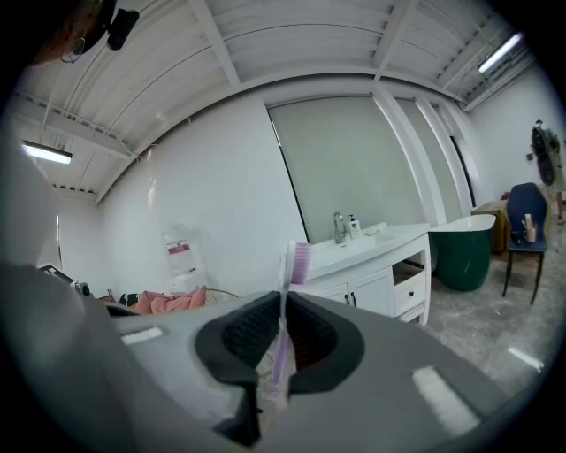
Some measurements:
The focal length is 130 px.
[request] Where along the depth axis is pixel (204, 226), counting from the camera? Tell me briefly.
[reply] The distance between the lens and pixel (204, 226) is 47.2 inches.
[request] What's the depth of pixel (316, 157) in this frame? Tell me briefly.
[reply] Seen from the camera, pixel (316, 157) lies at a depth of 50.9 inches.
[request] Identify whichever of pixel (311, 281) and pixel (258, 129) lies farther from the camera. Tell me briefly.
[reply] Of pixel (311, 281) and pixel (258, 129), the one with the larger depth is pixel (258, 129).
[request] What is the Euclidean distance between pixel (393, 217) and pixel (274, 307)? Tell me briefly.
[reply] The Euclidean distance from pixel (393, 217) to pixel (274, 307) measures 65.2 inches.
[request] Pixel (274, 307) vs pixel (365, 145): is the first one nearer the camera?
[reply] Yep
